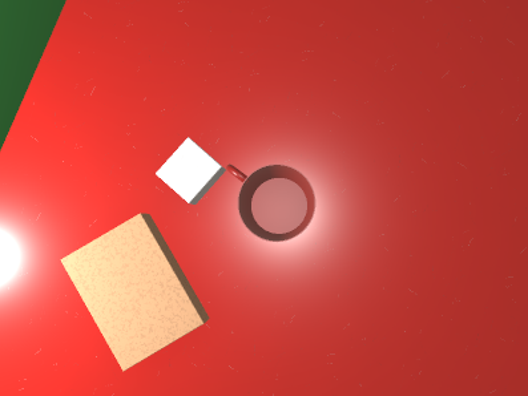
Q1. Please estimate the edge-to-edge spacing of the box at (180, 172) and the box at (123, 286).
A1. 0.052 m

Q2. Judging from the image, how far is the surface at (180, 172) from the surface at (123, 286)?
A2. 0.168 m

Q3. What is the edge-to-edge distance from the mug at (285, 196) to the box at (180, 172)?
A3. 0.007 m

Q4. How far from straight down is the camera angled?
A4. 4 degrees

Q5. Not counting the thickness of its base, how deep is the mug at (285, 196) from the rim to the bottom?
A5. 0.109 m

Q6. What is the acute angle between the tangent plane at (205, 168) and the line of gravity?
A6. 90 degrees

